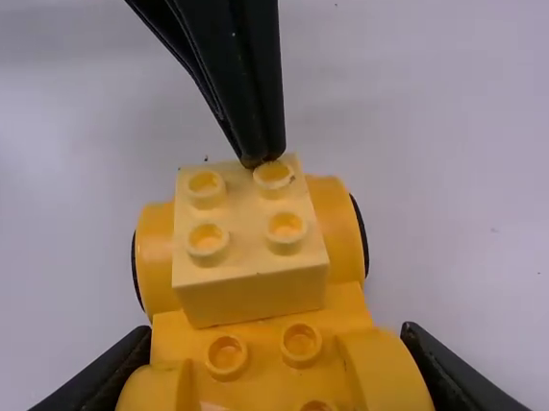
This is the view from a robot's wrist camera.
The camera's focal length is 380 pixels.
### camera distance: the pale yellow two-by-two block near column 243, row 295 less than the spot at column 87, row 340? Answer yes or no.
yes

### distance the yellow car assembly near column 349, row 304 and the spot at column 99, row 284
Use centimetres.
8 cm

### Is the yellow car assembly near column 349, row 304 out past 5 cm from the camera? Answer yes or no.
yes

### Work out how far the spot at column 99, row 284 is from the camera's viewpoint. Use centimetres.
12 cm

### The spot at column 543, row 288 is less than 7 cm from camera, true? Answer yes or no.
no

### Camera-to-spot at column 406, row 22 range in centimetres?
22 cm

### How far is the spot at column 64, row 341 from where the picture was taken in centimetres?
11 cm

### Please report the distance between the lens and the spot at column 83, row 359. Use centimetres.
11 cm

